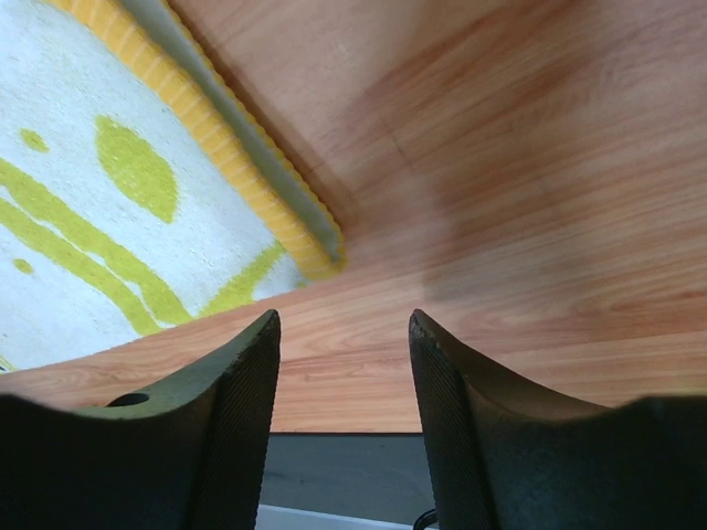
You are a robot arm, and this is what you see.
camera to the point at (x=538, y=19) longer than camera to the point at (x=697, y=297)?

No.

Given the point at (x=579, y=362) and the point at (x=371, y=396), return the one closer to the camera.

It's the point at (x=579, y=362).

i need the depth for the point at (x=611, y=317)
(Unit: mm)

It's 133 millimetres away.

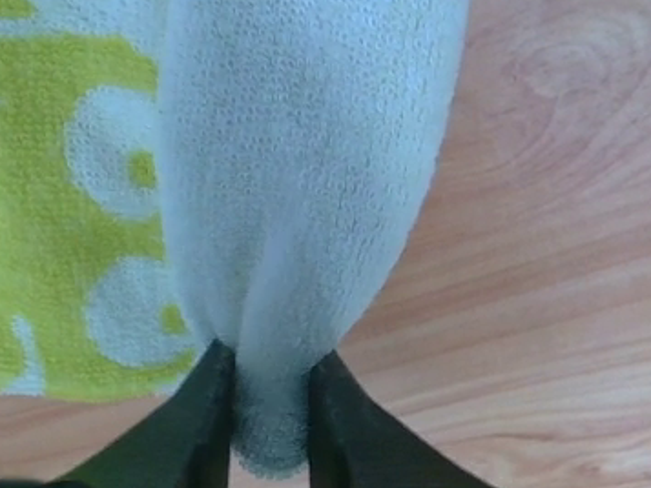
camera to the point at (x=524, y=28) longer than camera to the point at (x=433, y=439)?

No.

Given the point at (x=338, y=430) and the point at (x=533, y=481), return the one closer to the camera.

It's the point at (x=338, y=430).

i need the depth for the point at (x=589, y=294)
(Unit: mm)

It's 148 millimetres away.

